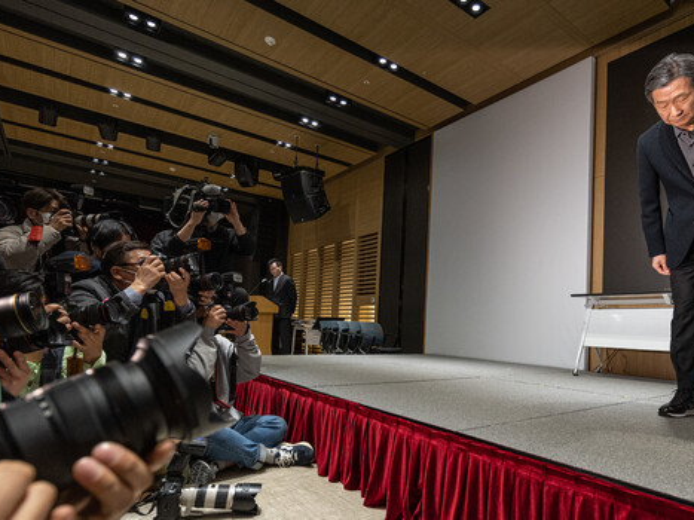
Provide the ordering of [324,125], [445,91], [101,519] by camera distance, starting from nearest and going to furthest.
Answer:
[101,519]
[445,91]
[324,125]

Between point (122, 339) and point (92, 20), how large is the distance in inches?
140

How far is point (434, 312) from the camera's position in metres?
5.91

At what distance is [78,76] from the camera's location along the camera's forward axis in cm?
501

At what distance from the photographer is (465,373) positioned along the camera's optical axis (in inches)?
138

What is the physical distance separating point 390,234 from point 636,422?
5.28 metres

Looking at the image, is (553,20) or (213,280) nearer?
(213,280)

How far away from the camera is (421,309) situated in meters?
6.15

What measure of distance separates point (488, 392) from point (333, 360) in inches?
85.9

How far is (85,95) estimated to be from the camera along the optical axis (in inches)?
213

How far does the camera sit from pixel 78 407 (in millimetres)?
402

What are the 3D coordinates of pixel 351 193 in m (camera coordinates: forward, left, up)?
(7.91, -0.08, 1.13)

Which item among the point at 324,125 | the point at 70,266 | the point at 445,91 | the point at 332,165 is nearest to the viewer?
the point at 70,266

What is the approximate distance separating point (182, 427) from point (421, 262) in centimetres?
594

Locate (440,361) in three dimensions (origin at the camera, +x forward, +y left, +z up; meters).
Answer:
(4.64, -0.94, -1.02)

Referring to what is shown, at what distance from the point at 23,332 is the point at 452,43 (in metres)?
4.48

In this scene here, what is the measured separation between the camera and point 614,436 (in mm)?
1541

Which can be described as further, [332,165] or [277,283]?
[332,165]

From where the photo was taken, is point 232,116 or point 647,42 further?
point 232,116

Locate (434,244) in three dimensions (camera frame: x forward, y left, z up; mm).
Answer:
(6049, -1149, 204)

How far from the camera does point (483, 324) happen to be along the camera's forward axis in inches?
204

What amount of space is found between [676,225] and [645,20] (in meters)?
3.34

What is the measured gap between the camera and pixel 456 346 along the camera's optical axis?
552 cm
